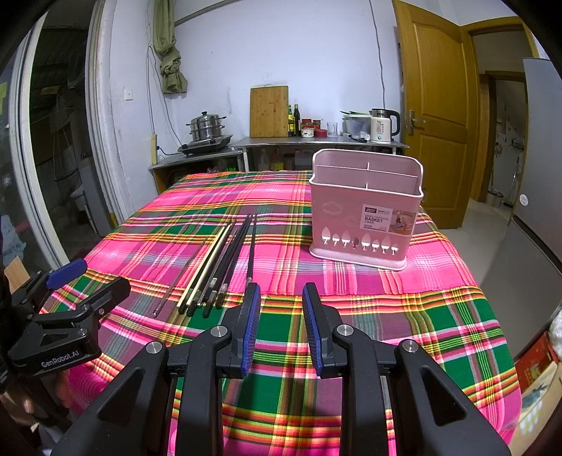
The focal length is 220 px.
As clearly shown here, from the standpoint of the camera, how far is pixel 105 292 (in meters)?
0.117

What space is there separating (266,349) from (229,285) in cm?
10.6

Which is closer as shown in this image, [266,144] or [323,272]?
[323,272]

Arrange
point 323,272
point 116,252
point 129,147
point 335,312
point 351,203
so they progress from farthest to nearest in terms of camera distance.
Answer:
point 129,147
point 116,252
point 323,272
point 351,203
point 335,312

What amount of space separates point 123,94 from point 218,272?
1.505 meters

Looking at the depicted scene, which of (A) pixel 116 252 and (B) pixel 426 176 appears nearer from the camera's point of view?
(A) pixel 116 252

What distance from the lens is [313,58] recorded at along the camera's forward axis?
128.0cm

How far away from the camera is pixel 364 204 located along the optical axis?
24.6 centimetres

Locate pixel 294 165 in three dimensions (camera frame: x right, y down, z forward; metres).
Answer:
(0.124, -0.558, 1.647)

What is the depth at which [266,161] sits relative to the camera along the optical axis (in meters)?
1.621

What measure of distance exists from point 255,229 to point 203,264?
0.390ft

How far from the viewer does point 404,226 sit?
23.7 centimetres

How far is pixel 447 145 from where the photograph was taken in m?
1.195

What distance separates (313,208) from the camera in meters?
0.281

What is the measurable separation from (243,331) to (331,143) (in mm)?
1352

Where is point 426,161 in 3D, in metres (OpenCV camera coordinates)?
(1.114, -0.561, 1.289)

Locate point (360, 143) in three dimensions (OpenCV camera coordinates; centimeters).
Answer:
(49.6, -56.1, 117.5)

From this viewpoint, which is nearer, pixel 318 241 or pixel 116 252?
pixel 318 241

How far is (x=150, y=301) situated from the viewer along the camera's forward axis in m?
0.248

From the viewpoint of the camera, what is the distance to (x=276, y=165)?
5.412ft

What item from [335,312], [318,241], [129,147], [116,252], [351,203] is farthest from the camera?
[129,147]

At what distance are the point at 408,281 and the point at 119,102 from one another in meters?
1.656

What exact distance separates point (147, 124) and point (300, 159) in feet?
3.994
